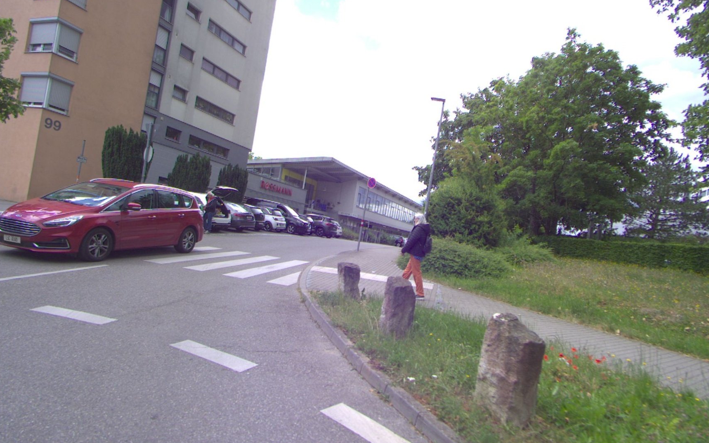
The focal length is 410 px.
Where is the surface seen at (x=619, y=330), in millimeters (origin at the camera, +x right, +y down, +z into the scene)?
(4909, 1947, 7436)

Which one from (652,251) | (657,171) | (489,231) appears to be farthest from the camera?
(657,171)

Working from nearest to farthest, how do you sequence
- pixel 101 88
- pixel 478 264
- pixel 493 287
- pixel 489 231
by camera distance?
pixel 493 287, pixel 478 264, pixel 489 231, pixel 101 88

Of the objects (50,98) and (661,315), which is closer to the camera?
(661,315)

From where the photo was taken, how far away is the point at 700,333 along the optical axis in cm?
769

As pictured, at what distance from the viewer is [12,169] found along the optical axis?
2105cm

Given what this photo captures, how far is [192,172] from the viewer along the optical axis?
23.6 m

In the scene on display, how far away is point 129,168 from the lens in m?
19.0

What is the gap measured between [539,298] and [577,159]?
55.9 ft

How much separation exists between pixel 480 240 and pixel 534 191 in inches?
676

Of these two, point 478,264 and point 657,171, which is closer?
point 478,264

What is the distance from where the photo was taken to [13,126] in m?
21.3

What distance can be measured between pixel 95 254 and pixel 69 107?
18.0 m

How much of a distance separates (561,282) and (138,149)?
60.5ft

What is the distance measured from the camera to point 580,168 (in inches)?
917

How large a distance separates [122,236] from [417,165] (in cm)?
3242

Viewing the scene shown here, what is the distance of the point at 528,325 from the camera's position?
7.00 metres

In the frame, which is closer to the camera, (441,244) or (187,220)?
(187,220)

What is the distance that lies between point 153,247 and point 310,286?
13.8ft

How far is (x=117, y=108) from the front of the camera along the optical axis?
947 inches

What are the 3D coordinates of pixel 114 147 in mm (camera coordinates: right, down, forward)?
(-10898, -3218, 18761)

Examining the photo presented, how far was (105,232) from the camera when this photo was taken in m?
8.28

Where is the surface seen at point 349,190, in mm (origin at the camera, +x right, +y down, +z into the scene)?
(-635, -3815, 52170)
